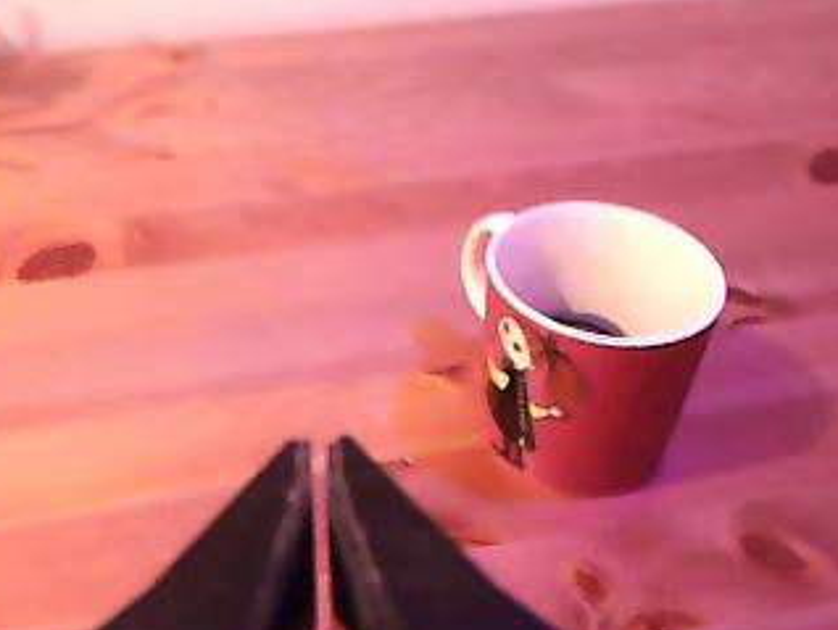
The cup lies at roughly 47.2 cm from the camera.
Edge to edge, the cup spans 7.9 cm.
